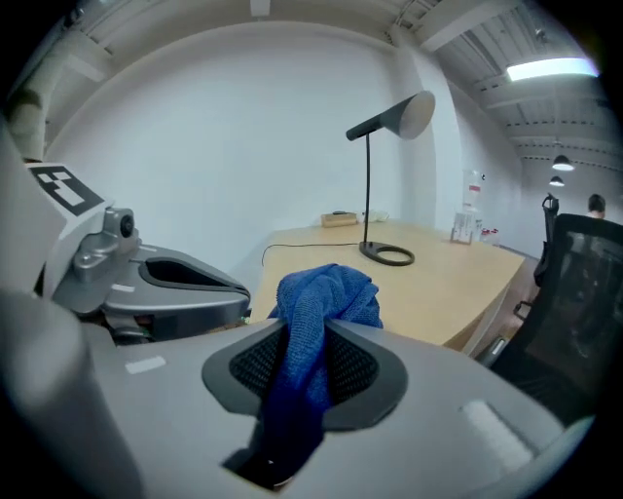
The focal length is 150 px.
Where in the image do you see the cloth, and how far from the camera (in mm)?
(321,302), 101 mm

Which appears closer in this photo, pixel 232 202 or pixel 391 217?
pixel 232 202

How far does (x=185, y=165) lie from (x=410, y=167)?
6.135ft

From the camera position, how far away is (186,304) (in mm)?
75

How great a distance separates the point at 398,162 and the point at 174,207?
186.5cm

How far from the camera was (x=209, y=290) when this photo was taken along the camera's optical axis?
10.0 centimetres

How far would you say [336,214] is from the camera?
1.024 m

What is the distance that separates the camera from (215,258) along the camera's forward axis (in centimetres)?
101.4

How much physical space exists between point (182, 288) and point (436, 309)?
0.369m

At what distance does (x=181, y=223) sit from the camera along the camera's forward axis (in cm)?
88.2

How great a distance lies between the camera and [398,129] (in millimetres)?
297

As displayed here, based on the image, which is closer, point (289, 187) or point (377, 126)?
point (377, 126)

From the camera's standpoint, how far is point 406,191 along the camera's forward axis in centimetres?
118.6

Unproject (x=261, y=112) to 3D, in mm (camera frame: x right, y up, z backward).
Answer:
(-339, 944, -802)

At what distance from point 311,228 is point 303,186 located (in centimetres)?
30.9

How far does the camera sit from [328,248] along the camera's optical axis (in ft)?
1.975

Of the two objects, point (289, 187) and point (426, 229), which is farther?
point (289, 187)

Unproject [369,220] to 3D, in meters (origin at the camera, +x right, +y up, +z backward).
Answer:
(0.467, 0.196, -1.087)
